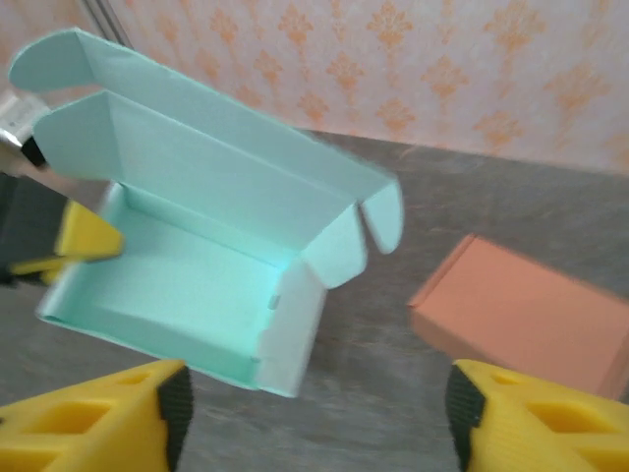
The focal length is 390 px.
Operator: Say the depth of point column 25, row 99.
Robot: 26.1 centimeters
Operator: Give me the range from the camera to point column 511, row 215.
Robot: 43.6 centimeters
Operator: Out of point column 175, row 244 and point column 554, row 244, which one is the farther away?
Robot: point column 554, row 244
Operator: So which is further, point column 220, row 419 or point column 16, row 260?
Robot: point column 220, row 419
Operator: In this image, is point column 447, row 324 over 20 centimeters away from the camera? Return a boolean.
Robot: true
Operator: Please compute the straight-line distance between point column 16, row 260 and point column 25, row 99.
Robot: 11.6 centimeters
